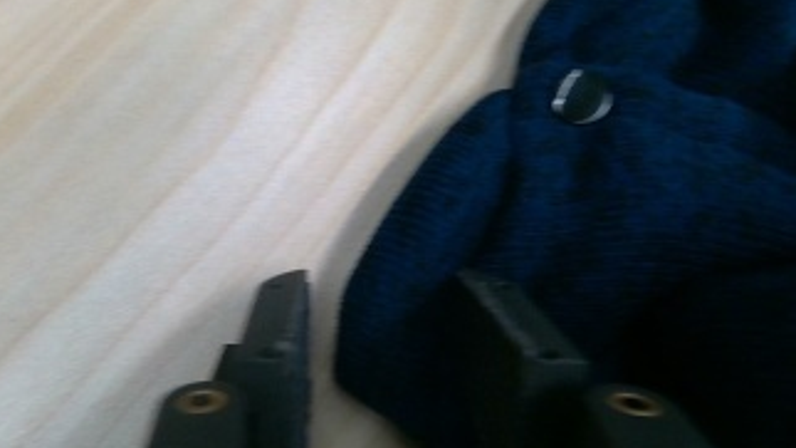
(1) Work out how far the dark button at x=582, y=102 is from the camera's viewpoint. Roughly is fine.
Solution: 0.11 meters
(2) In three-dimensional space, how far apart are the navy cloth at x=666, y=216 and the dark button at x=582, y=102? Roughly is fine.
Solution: 0.03 meters
